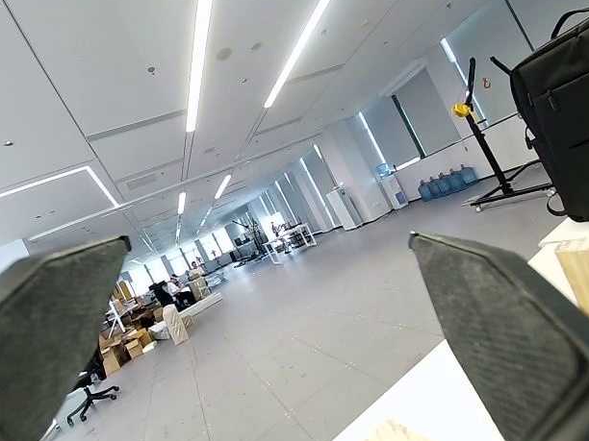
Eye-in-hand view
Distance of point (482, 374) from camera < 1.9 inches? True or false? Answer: false
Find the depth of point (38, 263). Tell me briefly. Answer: Looks like 2.4 inches.
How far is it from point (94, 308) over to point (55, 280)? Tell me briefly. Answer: Around 0.6 inches, point to point.
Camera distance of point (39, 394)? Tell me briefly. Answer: Depth: 2.3 inches.
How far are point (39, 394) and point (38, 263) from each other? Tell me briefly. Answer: Best guess: 1.1 inches.
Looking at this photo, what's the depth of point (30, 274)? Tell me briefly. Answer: I'd say 2.3 inches.
